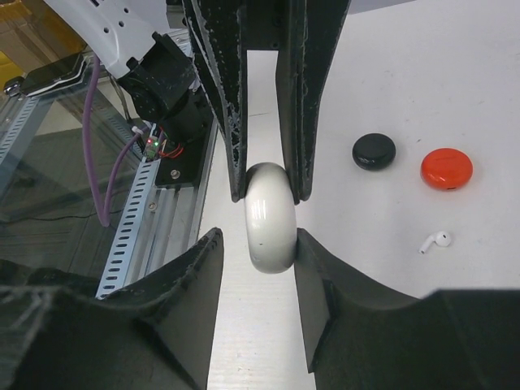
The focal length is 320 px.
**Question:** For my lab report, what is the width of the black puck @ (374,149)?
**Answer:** about 0.047 m

